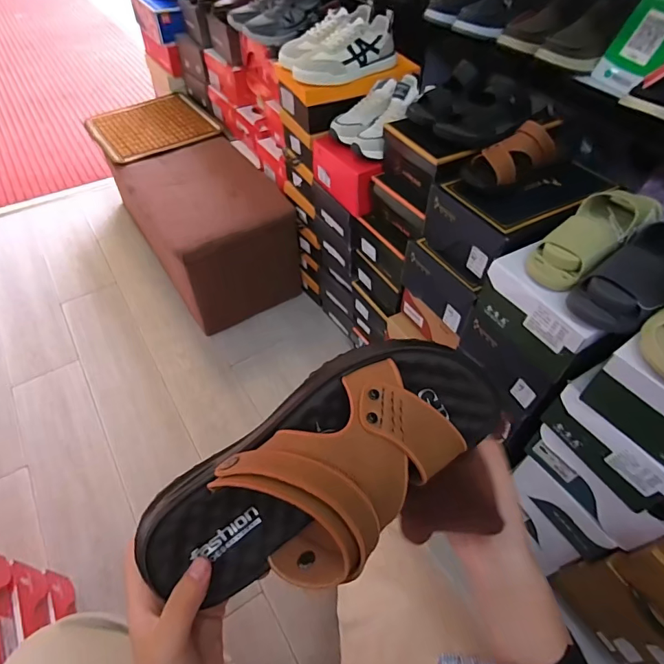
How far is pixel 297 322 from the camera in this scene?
61.33 inches

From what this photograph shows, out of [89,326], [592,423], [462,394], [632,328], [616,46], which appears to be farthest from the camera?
[89,326]

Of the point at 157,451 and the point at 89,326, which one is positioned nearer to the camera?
the point at 157,451

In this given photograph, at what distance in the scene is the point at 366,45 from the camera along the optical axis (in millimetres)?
1036

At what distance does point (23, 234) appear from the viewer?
185.1cm

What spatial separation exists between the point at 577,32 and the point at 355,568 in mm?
1073

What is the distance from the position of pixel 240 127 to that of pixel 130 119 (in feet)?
1.568

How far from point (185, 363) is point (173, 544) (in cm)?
122.5

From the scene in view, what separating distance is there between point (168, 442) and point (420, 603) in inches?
35.94

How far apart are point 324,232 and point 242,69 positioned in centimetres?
73.4

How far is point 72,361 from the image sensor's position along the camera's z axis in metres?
1.460

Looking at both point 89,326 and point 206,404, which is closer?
point 206,404

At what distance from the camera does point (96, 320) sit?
5.133 feet

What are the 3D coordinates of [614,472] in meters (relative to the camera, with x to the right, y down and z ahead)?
(0.445, 0.222, 0.677)

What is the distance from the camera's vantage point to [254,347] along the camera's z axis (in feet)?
4.895

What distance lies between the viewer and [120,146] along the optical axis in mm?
1574

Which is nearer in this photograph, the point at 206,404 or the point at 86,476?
the point at 86,476

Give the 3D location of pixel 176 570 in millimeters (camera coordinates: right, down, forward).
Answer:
(-99, 152, 276)

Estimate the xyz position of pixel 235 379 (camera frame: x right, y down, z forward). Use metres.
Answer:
(-0.312, 0.155, 1.401)

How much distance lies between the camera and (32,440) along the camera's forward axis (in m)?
1.283

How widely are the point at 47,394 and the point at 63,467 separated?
30.4 centimetres

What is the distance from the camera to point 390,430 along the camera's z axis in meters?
0.263

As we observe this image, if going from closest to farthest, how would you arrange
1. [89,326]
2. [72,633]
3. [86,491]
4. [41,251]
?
[72,633] < [86,491] < [89,326] < [41,251]
